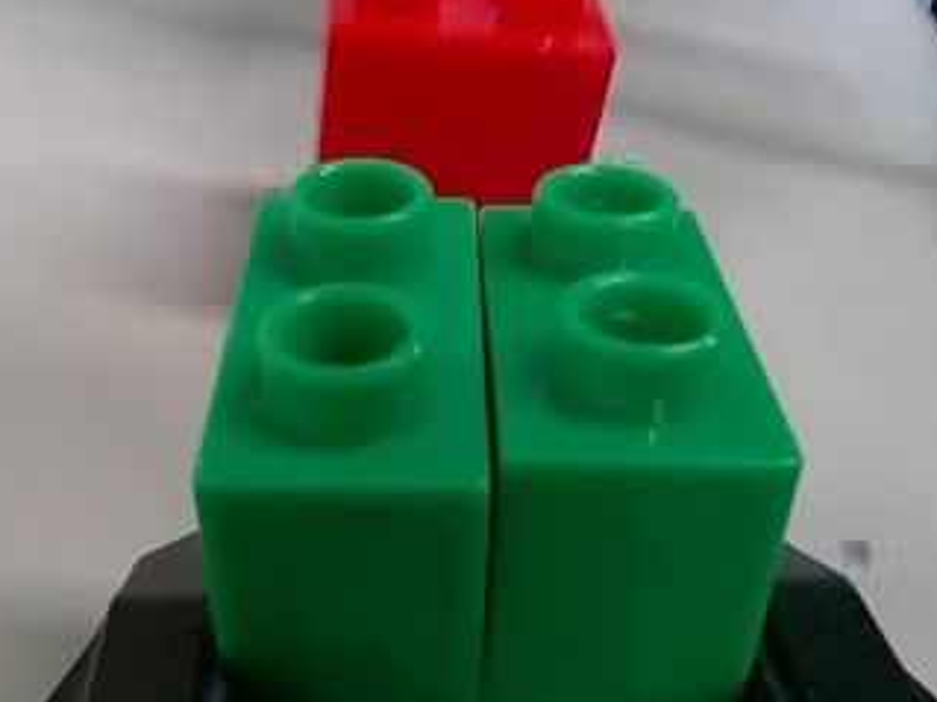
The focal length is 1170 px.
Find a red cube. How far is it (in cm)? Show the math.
Location: (459, 42)
Edges: (327, 38), (616, 67)
Size in pixels = sqrt((616 - 327)^2 + (67 - 38)^2) = 290 px
Actual size ≈ 3.0 cm
Distance = focal length * actual size / size in pixels = 1170 * 3.0 / 290 = 12.1 cm
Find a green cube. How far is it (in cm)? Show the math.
Location: (474, 494)
Edges: (204, 437), (489, 437)
Size in pixels = 489 - 204 = 285 px
Actual size ≈ 1.7 cm
Distance = focal length * actual size / size in pixels = 1170 * 1.7 / 285 = 7.0 cm
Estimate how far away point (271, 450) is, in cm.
6.7
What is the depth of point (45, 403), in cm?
12.3
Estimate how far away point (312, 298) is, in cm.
7.4
